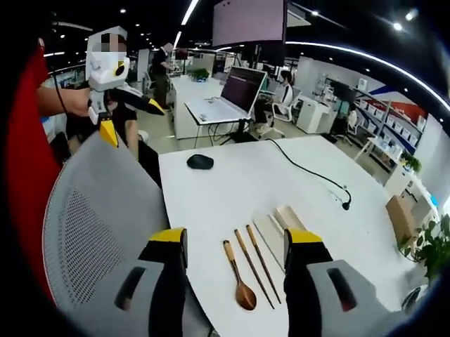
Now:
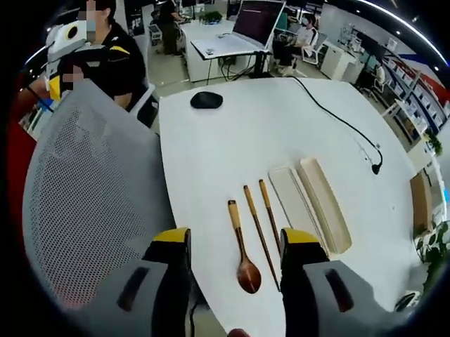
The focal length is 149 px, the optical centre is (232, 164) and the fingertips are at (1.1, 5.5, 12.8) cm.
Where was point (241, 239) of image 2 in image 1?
[236, 268]
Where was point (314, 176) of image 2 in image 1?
[289, 219]
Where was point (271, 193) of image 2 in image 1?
[257, 234]
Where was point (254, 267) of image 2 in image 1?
[249, 290]
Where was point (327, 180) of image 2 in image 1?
[300, 220]
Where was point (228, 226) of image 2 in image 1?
[224, 260]
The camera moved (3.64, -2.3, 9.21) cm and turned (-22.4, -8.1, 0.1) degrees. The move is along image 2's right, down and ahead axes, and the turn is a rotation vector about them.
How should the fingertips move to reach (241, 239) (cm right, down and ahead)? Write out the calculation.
Same point in image 1: (236, 268)
Lens distortion: too large to triangulate
Depth by eye ≈ 24.4 cm
Right of the camera ≈ 1.7 cm
Down from the camera ≈ 13.4 cm
Offset = (right, down, depth) − fingertips = (1.7, 13.4, 24.4) − (1.1, 5.5, 12.8) = (0.6, 7.9, 11.6) cm
Between the fingers? no
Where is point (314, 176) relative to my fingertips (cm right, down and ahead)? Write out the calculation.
Same point in image 1: (289, 219)
Lens distortion: too large to triangulate
Depth by eye ≈ 29.9 cm
Right of the camera ≈ 18.5 cm
Down from the camera ≈ 2.6 cm
Offset = (right, down, depth) − fingertips = (18.5, 2.6, 29.9) − (1.1, 5.5, 12.8) = (17.4, -2.9, 17.1) cm
Between the fingers? no
